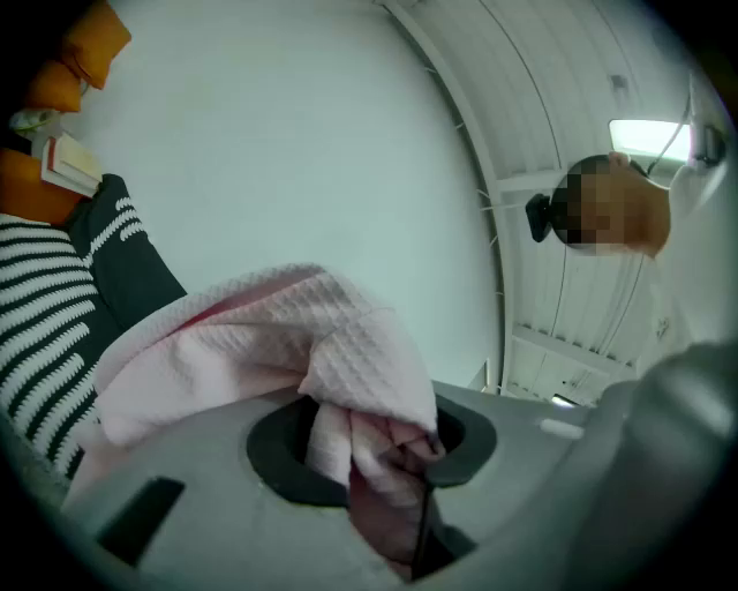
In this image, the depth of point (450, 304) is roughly 135 centimeters.
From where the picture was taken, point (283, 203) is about 66 centimeters away.
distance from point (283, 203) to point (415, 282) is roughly 87 centimeters
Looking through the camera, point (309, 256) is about 77 centimeters away.
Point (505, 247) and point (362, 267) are 146 centimeters apart.
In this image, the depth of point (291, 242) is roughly 71 centimeters.
